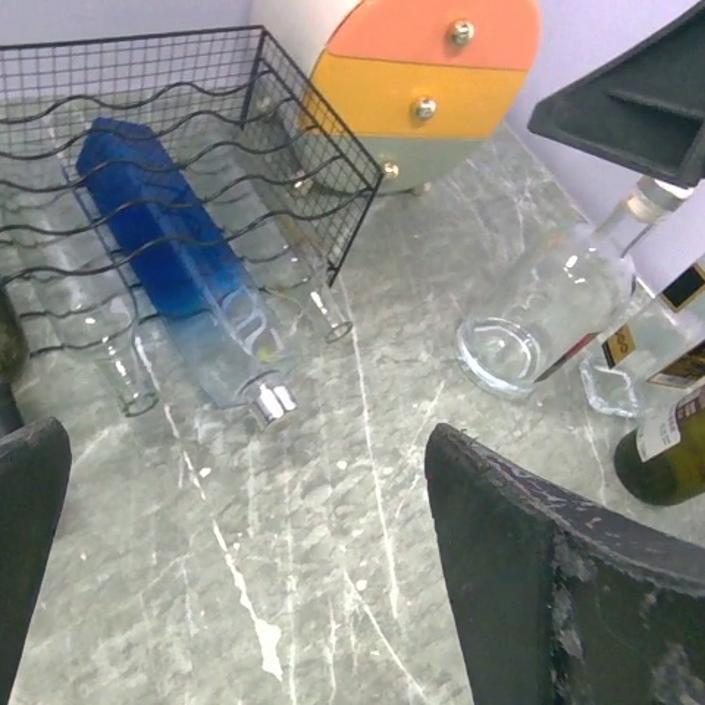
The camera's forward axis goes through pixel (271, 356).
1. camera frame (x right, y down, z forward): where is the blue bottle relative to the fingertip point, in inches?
(-1.8, -2.7, 13.1)
